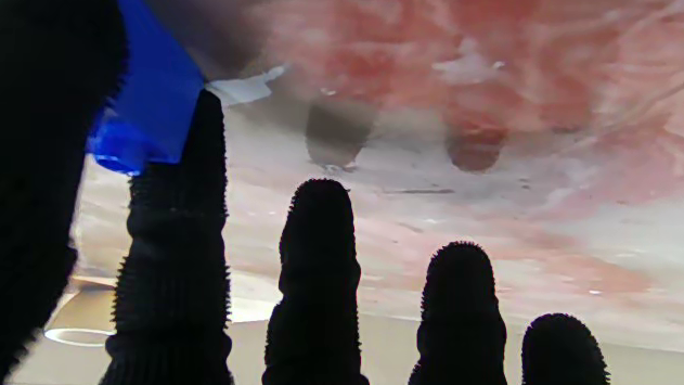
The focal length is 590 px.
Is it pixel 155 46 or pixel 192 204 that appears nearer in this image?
pixel 155 46

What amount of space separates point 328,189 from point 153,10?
0.073m

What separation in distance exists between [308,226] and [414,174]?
3.2 cm

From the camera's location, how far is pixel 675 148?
12.7 cm

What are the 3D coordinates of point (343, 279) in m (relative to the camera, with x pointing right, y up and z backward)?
(0.000, -0.022, -0.154)

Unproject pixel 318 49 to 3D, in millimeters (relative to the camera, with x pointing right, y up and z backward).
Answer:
(-5, 26, -107)

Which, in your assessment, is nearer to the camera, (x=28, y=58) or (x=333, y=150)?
(x=28, y=58)

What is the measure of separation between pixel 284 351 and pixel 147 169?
0.181ft

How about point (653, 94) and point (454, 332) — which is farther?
point (454, 332)

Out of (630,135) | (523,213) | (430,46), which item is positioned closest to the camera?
(430,46)

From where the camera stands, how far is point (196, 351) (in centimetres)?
12.0

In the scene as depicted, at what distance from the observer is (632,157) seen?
0.135m

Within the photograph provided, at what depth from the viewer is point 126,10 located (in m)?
0.095

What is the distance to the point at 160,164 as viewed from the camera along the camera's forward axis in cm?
12.5

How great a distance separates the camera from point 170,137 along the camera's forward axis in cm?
11.6

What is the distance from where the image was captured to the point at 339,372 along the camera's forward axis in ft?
0.463

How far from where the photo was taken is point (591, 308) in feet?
0.967

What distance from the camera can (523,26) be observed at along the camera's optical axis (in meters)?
0.094

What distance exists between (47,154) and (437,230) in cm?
16.2

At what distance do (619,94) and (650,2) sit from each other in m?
0.028

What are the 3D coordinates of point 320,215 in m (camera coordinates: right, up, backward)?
(-0.006, -0.006, -0.158)

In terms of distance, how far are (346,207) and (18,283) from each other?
111 millimetres

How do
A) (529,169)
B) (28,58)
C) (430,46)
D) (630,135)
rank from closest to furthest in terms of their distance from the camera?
1. (28,58)
2. (430,46)
3. (630,135)
4. (529,169)
